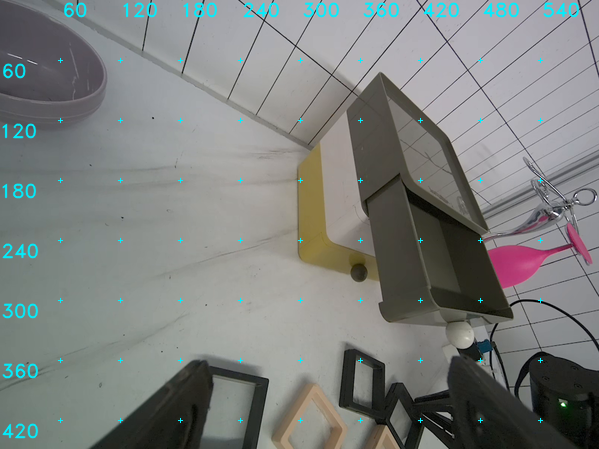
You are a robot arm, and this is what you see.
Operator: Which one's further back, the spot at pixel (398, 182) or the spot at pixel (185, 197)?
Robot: the spot at pixel (185, 197)
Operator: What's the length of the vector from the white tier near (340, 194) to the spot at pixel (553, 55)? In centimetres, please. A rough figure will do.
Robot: 48 cm
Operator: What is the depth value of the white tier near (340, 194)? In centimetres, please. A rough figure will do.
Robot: 34 cm
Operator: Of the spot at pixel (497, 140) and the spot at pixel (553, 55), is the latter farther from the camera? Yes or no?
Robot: no
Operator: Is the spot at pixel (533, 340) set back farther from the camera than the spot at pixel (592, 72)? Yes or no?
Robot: yes
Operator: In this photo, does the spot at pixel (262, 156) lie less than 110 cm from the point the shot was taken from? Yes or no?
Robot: yes
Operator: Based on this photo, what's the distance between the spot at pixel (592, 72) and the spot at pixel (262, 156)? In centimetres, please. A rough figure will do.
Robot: 65 cm
